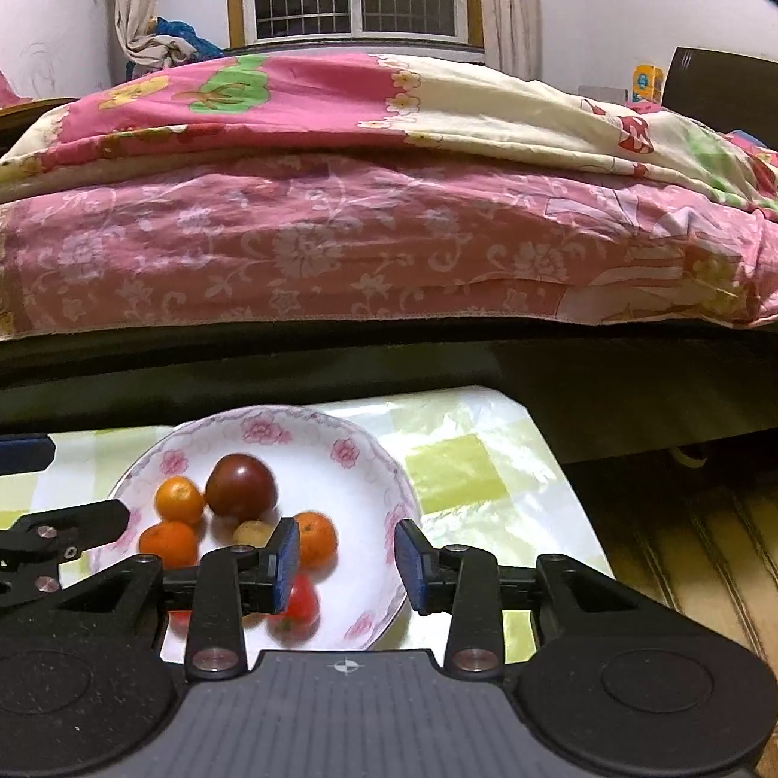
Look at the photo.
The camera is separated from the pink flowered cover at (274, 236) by 26.1 cm.
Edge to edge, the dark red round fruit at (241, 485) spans 4.0 cm.
